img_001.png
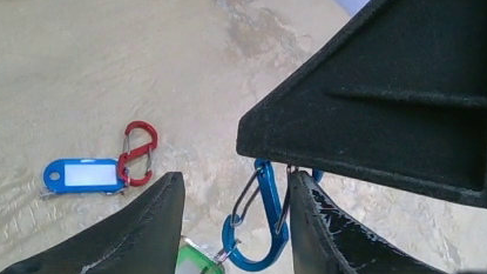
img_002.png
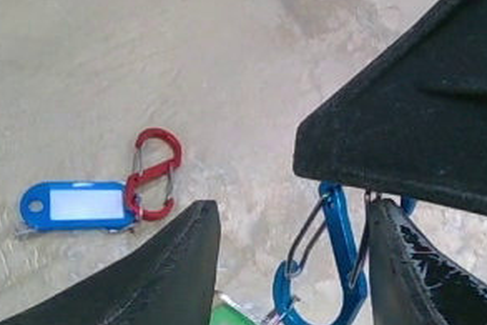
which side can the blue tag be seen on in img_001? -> left
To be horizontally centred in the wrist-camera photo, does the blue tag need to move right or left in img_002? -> right
